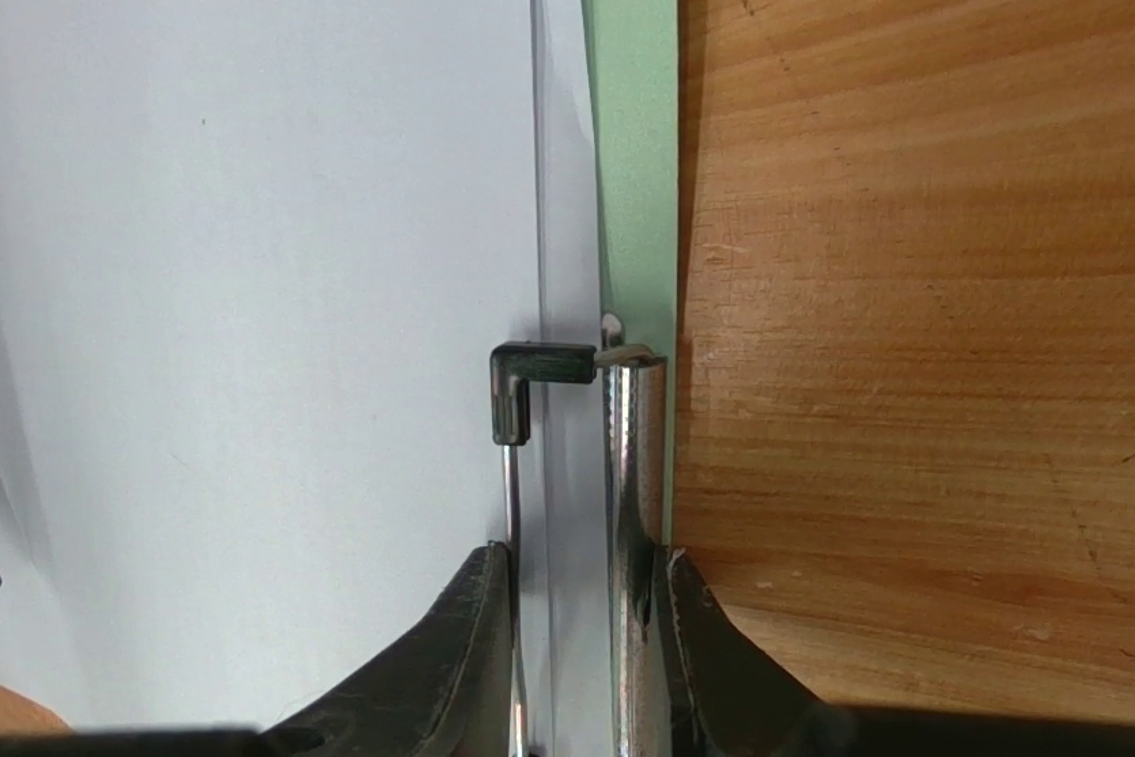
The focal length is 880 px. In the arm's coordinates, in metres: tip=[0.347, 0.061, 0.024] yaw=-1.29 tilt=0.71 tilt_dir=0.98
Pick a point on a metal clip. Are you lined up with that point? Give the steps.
Metal clip: pixel (628, 476)
Where the gripper would land if lowered straight down: (590, 556)
Gap right in the picture ≈ 0.010 m
Gap up in the picture ≈ 0.019 m
Picture right, in the arm's axes = (cos(yaw), sin(yaw)) = (cos(-1.29), sin(-1.29)) = (0.277, -0.961)
Picture up, in the arm's axes = (-sin(yaw), cos(yaw)) = (0.961, 0.277)
Move = gap right * picture right + gap up * picture up = 0.010 * (0.277, -0.961) + 0.019 * (0.961, 0.277) = (0.021, -0.004) m
Target = tip + move = (0.347, 0.061) + (0.021, -0.004) = (0.368, 0.057) m
Distance to move = sqrt(0.021^2 + (-0.004)^2) = 0.021 m
Lined up (within 0.02 m)? 0.021 >= 0.02, so no
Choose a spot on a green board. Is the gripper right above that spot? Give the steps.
Green board: pixel (639, 189)
Where the gripper would land if lowered straight down: (590, 556)
Gap right in the picture ≈ 0.008 m
Gap up in the picture ≈ 0.062 m
Picture right, in the arm's axes = (cos(yaw), sin(yaw)) = (cos(-1.29), sin(-1.29)) = (0.277, -0.961)
Picture up, in the arm's axes = (-sin(yaw), cos(yaw)) = (0.961, 0.277)
Move = gap right * picture right + gap up * picture up = 0.008 * (0.277, -0.961) + 0.062 * (0.961, 0.277) = (0.062, 0.009) m
Target = tip + move = (0.347, 0.061) + (0.062, 0.009) = (0.409, 0.070) m
Distance to move = sqrt(0.062^2 + 0.009^2) = 0.063 m
Lined up (within 0.02 m)? 0.063 >= 0.02, so no
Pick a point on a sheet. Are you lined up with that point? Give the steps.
Sheet: pixel (226, 292)
Where the gripper would land if lowered straight down: (590, 556)
Gap right in the picture ≈ -0.087 m
Gap up in the picture ≈ 0.040 m
Picture right, in the arm's axes = (cos(yaw), sin(yaw)) = (cos(-1.29), sin(-1.29)) = (0.277, -0.961)
Picture up, in the arm's axes = (-sin(yaw), cos(yaw)) = (0.961, 0.277)
Move = gap right * picture right + gap up * picture up = -0.087 * (0.277, -0.961) + 0.040 * (0.961, 0.277) = (0.014, 0.095) m
Target = tip + move = (0.347, 0.061) + (0.014, 0.095) = (0.361, 0.156) m
Distance to move = sqrt(0.014^2 + 0.095^2) = 0.096 m
Lined up (within 0.02 m)? 0.096 >= 0.02, so no
